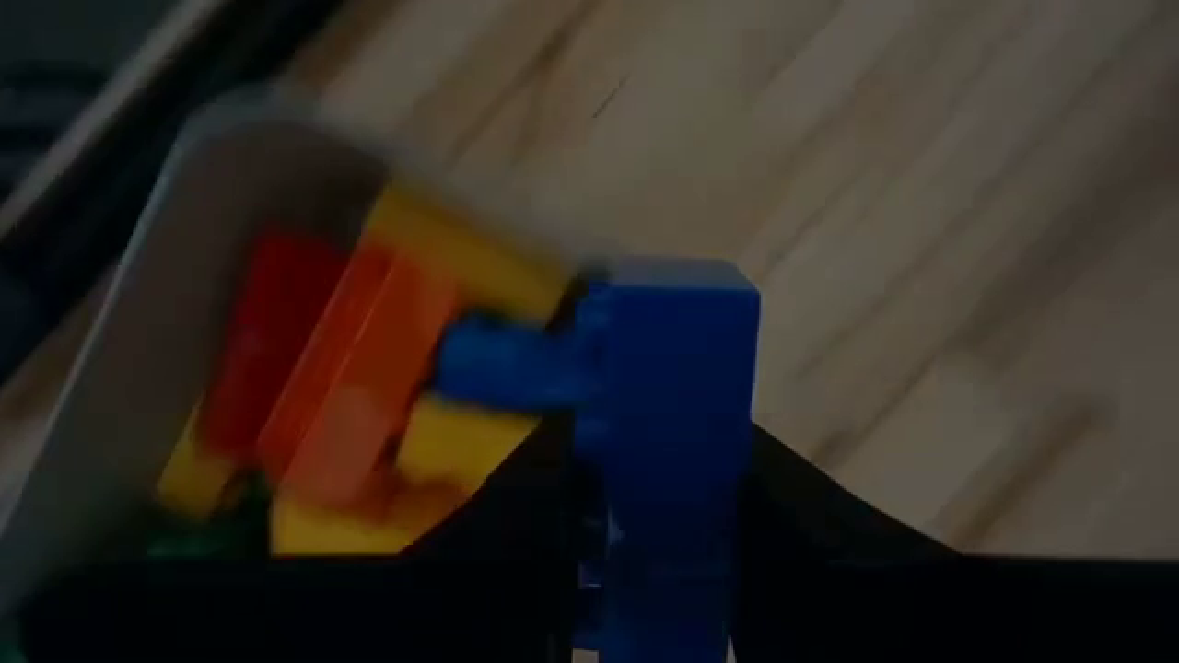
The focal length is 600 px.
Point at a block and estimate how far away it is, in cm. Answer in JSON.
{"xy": [513, 282], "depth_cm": 18.2}
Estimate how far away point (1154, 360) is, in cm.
23.1
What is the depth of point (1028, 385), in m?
0.230
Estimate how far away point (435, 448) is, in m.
0.158
